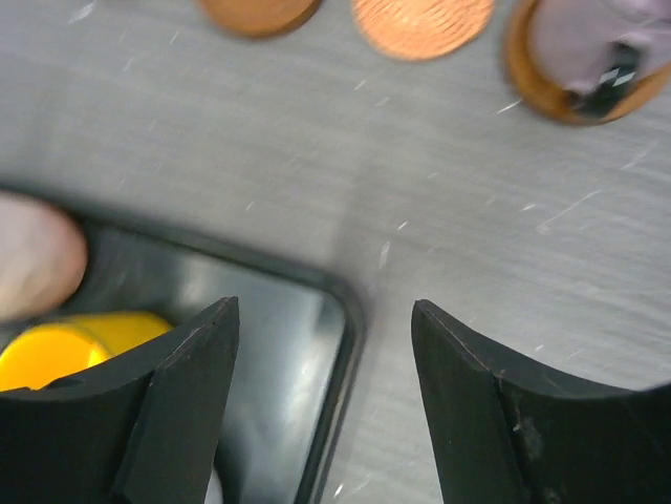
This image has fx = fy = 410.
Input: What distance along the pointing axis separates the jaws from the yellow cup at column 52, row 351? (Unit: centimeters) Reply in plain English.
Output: The yellow cup at column 52, row 351 lies ahead of the gripper tips, along the gripper axis, by 2cm.
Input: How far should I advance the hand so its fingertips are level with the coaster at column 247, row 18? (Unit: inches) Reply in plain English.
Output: Measured along the approach axis, the fingertips are short of the coaster at column 247, row 18 by 10in.
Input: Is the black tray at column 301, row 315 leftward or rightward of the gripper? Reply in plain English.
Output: The black tray at column 301, row 315 lies to the gripper's left.
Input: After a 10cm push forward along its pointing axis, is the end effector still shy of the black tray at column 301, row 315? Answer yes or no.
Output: No.
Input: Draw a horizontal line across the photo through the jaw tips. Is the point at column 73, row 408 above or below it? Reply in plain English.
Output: In the photo, the point at column 73, row 408 is below the jaw tips.
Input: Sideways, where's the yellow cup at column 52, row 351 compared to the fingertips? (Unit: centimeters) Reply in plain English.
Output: Lining my fingers up with the yellow cup at column 52, row 351 takes a sideways move of 15cm left.
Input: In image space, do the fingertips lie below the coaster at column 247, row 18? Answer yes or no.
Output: Yes.
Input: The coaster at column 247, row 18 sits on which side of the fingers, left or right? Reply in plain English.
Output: Aligning the TCP with the coaster at column 247, row 18 requires a shift to the left.
